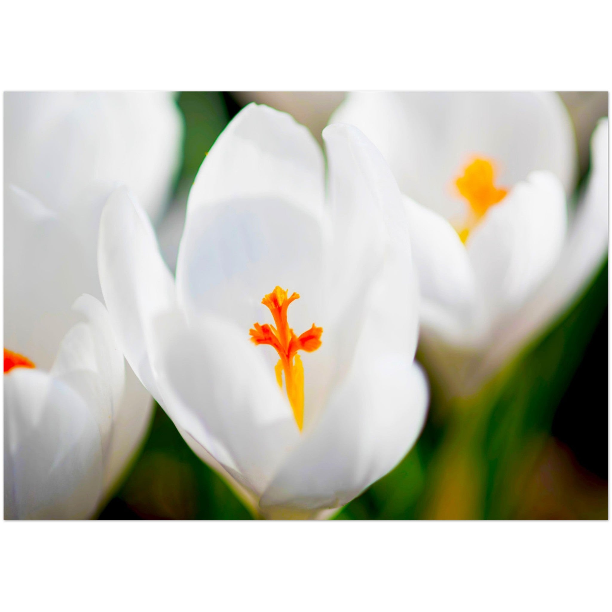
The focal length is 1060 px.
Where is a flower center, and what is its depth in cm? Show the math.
Location: (287, 348)
Edge pixels: (275, 287), (301, 430)
Size in pixels = √((301 − 275)² + (430 − 287)²) = 145 px
Physical size ≈ 1.7 cm
Depth = focal length × physical size / size in pixels = 1060 × 1.7 / 145 = 12.4 cm
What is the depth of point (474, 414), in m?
0.130
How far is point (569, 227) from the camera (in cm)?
12.9
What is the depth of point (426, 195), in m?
0.131
